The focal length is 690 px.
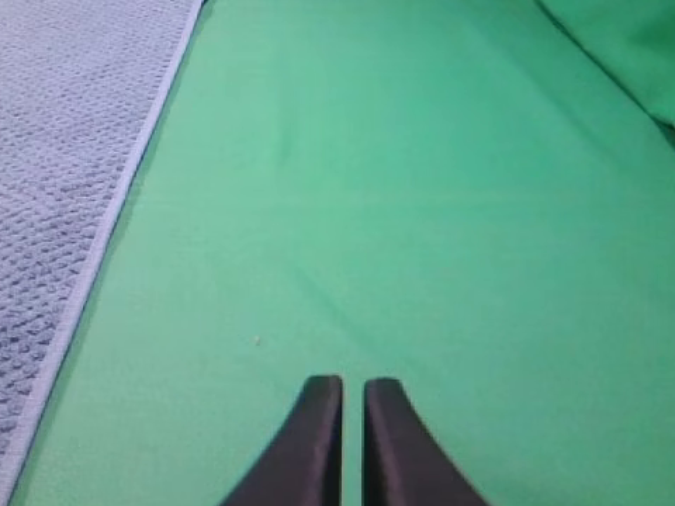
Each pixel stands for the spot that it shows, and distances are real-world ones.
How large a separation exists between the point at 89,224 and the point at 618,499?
0.279m

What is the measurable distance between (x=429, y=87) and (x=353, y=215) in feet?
0.540

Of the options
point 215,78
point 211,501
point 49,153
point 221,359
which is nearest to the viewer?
point 211,501

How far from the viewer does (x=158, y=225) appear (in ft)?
1.219

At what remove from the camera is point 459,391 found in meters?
0.289

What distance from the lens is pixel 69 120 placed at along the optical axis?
455 mm

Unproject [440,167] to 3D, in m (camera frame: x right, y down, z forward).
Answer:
(0.062, -0.051, 0.417)

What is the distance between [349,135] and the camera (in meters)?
0.446

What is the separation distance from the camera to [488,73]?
1.695 feet

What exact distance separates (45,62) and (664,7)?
0.439 meters

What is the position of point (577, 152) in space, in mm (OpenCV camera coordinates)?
(150, -63, 433)

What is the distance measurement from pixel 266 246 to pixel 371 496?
0.868ft

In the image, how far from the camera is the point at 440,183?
0.405 meters

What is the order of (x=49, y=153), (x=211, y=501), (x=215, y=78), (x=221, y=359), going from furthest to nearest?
(x=215, y=78) → (x=49, y=153) → (x=221, y=359) → (x=211, y=501)

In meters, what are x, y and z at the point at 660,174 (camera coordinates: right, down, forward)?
(0.193, -0.047, 0.415)

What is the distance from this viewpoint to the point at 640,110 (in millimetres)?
476

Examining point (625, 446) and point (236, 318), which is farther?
point (236, 318)

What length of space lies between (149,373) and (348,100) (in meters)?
0.259

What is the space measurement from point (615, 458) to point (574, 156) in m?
0.217

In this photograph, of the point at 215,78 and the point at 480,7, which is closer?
the point at 215,78

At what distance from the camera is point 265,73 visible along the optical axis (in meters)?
0.512

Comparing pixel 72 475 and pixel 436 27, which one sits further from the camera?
pixel 436 27

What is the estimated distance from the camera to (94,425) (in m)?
0.275
